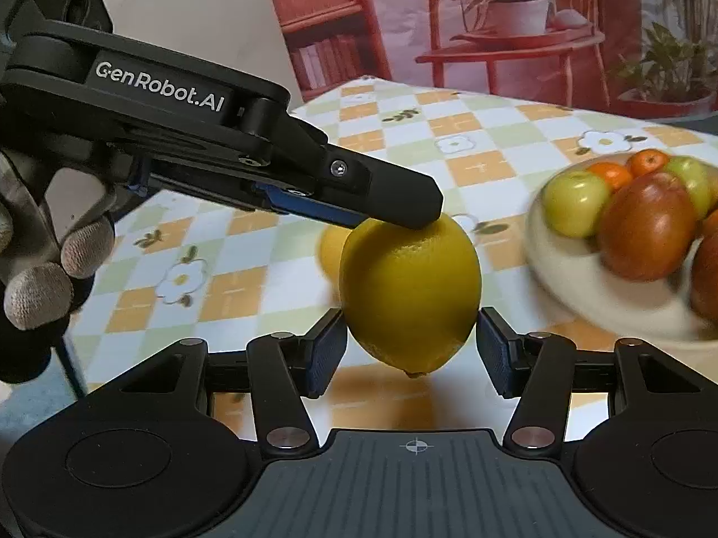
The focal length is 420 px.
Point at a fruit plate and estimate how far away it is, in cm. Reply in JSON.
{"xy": [655, 312], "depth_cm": 20.6}
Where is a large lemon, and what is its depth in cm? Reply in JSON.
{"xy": [410, 287], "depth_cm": 12.5}
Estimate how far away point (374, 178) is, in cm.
12.7
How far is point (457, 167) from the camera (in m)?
0.39
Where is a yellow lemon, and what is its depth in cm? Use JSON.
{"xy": [323, 250], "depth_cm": 24.9}
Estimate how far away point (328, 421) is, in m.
0.20
